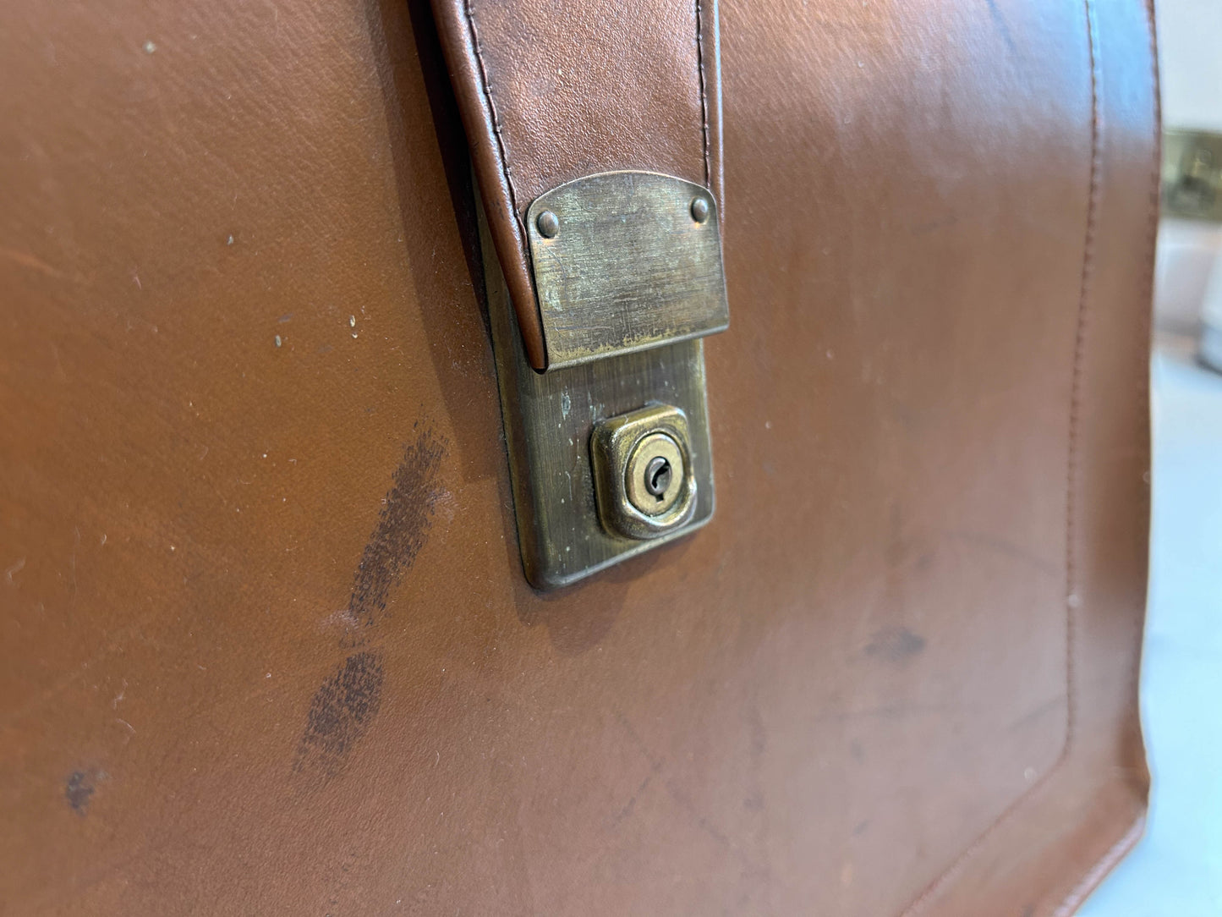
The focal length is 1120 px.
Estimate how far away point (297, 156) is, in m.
0.15
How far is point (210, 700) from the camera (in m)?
0.16
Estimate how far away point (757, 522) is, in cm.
21.9
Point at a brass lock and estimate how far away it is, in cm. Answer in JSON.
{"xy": [609, 370], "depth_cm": 18.5}
